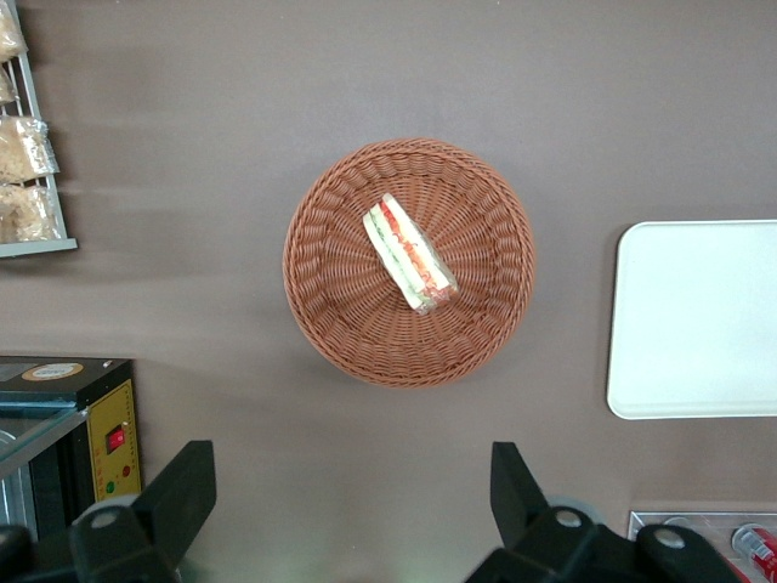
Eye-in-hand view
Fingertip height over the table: 45cm
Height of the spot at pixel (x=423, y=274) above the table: 12cm
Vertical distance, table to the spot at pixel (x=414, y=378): 5cm
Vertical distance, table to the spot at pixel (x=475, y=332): 3cm
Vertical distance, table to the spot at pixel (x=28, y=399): 12cm
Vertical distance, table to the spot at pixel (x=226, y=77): 0cm
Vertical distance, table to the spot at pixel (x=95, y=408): 9cm
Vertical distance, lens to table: 60cm
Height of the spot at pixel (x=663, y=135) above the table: 0cm
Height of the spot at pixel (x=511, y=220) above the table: 6cm
